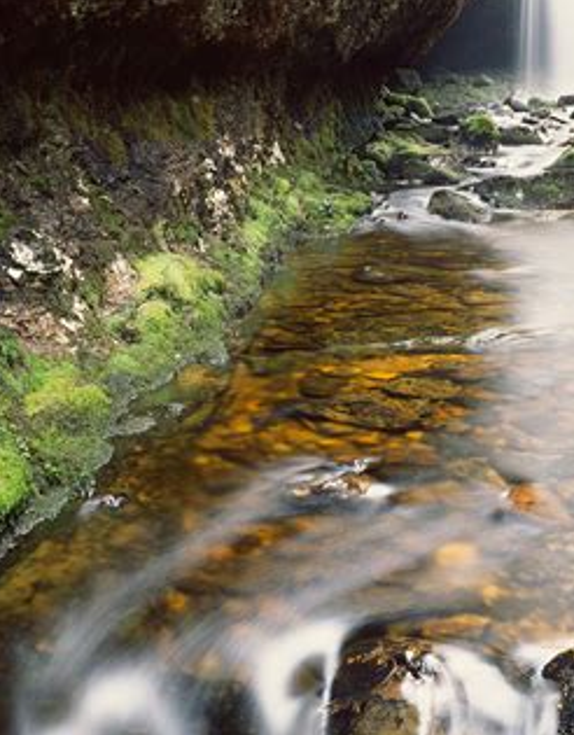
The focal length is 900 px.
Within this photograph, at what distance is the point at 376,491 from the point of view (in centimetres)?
395

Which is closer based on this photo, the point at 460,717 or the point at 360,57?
the point at 460,717

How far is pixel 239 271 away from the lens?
7.16 metres

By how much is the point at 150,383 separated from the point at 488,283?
3.87m

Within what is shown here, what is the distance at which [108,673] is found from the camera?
116 inches

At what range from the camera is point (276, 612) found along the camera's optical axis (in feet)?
10.3

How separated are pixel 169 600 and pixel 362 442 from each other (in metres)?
1.51

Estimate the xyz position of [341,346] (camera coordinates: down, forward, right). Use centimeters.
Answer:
(-13, 596, 36)

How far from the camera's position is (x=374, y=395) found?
5.03 metres

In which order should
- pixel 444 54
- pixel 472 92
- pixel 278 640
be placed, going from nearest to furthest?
pixel 278 640
pixel 472 92
pixel 444 54

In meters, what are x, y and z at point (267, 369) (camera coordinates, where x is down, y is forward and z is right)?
(0.02, 5.50, -0.12)

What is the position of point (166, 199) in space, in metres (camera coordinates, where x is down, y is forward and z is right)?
(-1.23, 6.68, -0.88)

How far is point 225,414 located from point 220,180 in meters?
3.63

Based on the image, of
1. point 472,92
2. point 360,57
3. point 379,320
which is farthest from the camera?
point 472,92

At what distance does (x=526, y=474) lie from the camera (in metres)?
3.98

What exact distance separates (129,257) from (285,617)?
3.24m

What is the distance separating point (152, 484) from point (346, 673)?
1569mm

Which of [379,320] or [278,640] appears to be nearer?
[278,640]

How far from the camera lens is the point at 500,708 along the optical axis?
2.52 m

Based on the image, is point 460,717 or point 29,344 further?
point 29,344

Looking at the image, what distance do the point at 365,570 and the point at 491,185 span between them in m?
10.6

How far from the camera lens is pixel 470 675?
8.69 ft

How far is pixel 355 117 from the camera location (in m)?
15.3
